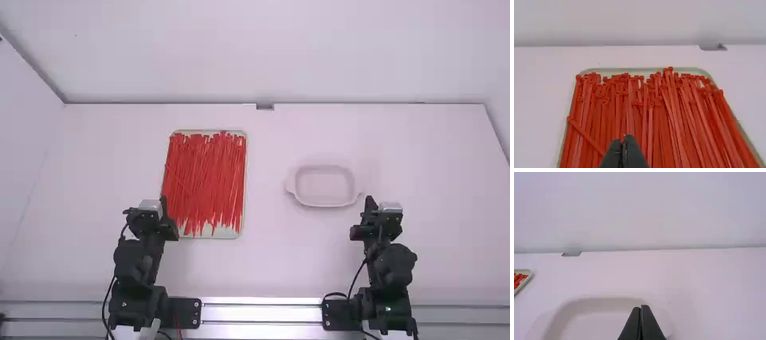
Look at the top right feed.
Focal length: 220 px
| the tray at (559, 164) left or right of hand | left |
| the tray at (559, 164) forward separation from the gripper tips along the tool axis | 13 cm |
